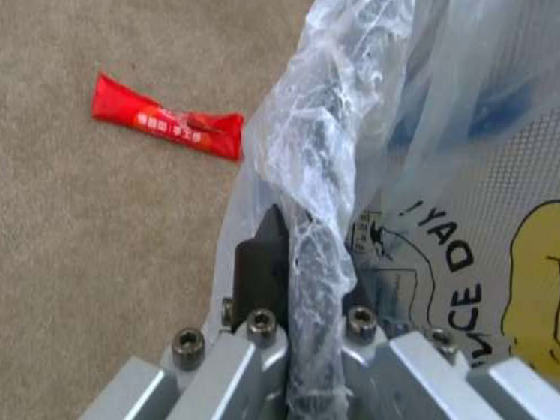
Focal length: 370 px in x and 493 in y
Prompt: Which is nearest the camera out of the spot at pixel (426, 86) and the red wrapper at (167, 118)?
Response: spot at pixel (426, 86)

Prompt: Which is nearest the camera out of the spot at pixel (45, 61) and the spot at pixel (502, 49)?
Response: spot at pixel (502, 49)

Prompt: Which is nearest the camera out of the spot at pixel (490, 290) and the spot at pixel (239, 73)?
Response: spot at pixel (490, 290)

